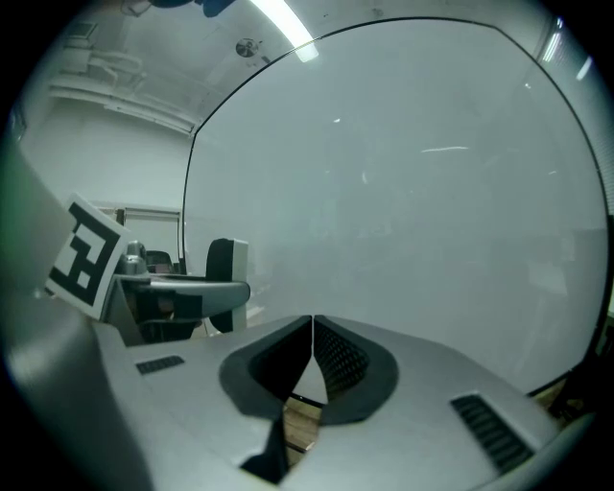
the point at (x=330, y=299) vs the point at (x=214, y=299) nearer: the point at (x=214, y=299)
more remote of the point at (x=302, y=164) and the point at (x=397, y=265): the point at (x=302, y=164)
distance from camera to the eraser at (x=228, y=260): 14.7 centimetres
